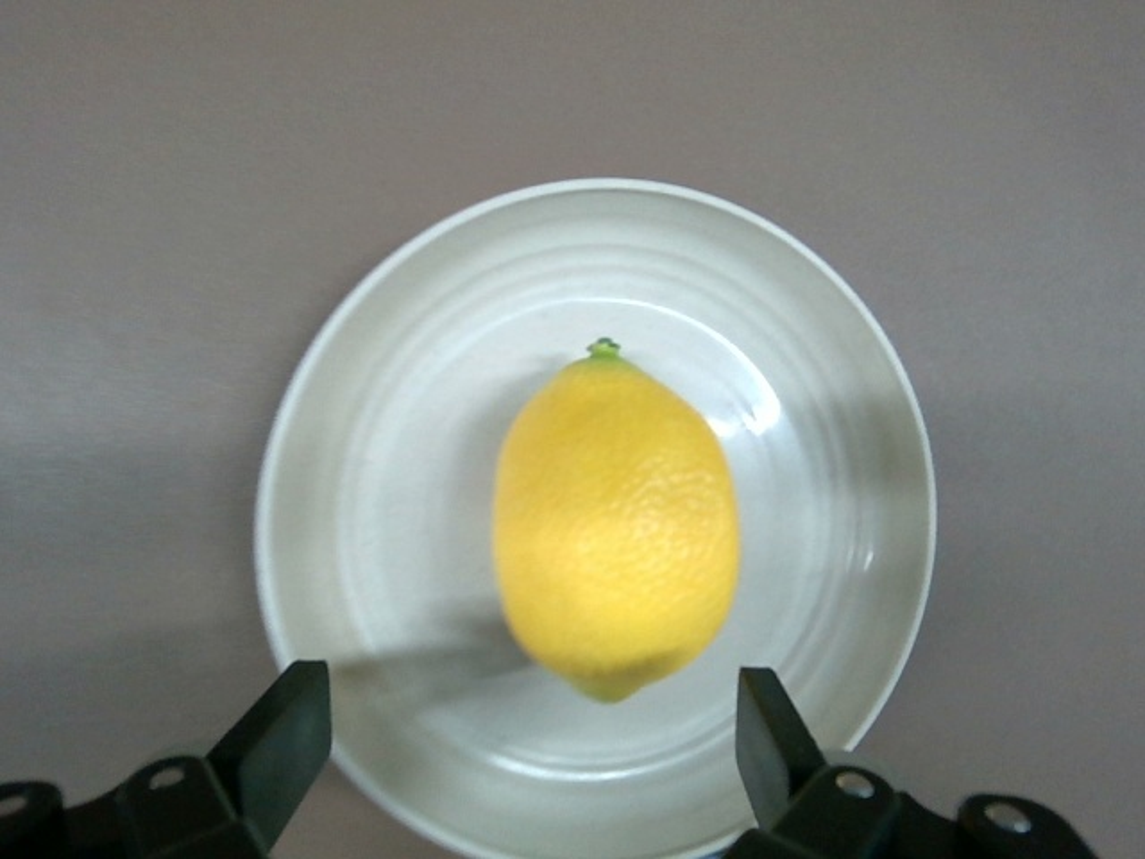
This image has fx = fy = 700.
Which way must the plate at (385, 519) move to reach the lemon, left or right?
Answer: right
Would a finger opening of 20 centimeters be wide enough for the lemon? Yes or no?
Answer: yes
